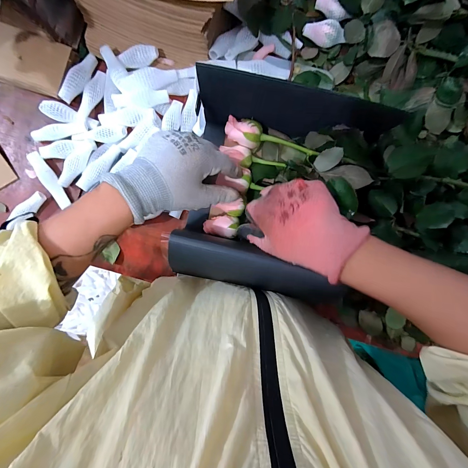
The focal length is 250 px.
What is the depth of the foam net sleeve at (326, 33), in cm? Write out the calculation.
Edges: (302, 33), (343, 33)
True size ≈ 7.2 cm
Size in the image = 343 - 302 = 41 px
Distance from the camera = focal length * true size / size in the image = 250 * 7.2 / 41 = 43.9 cm
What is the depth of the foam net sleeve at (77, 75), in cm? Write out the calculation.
Edges: (93, 54), (63, 100)
True size ≈ 8.9 cm
Size in the image = sqrt((93 - 63)^2 + (100 - 54)^2) = 55 px
Distance from the camera = focal length * true size / size in the image = 250 * 8.9 / 55 = 40.5 cm
